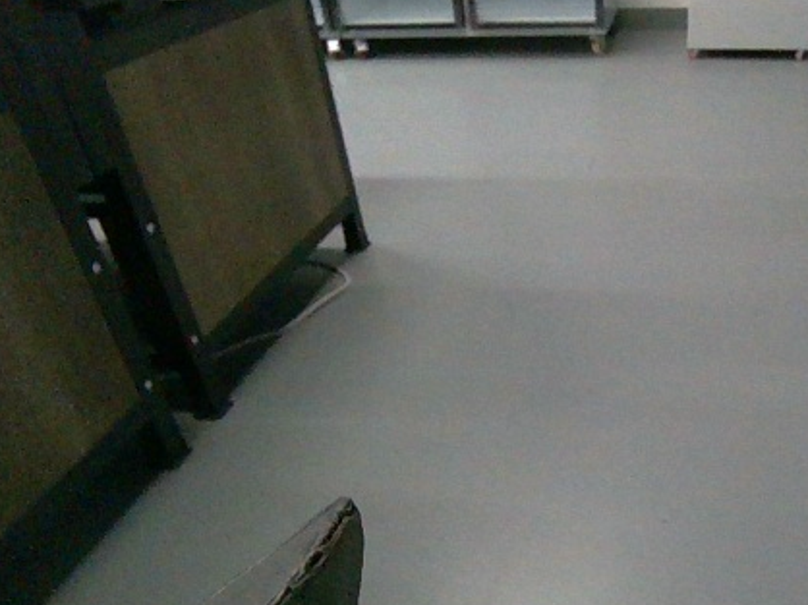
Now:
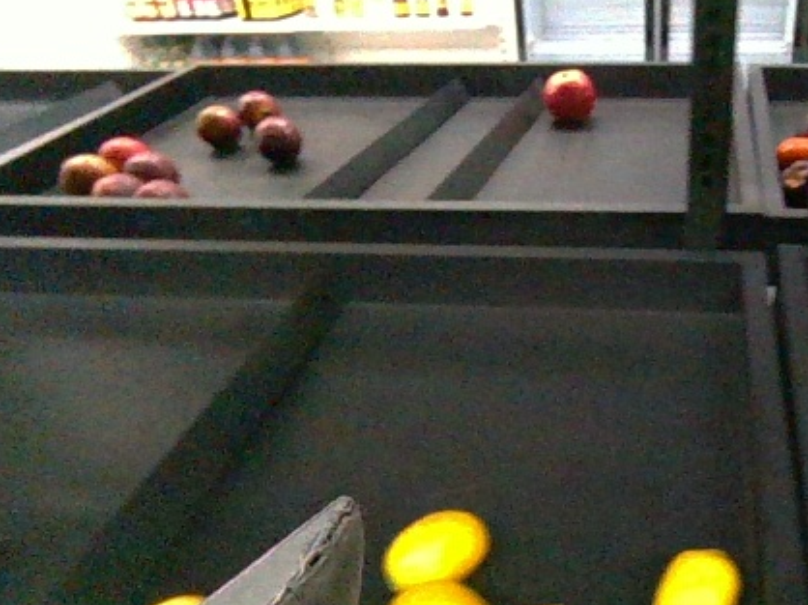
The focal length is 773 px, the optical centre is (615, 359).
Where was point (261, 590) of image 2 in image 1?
on the gripper
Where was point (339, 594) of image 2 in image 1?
on the gripper
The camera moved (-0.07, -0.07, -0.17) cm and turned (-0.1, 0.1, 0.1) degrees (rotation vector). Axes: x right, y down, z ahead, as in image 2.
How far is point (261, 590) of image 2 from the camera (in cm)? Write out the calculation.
Match in image 1: it moves with the camera, so can't triangulate
Depth ~ 7.9 cm
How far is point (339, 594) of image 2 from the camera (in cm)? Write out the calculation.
Match in image 1: it moves with the camera, so can't triangulate
Depth ~ 9.1 cm
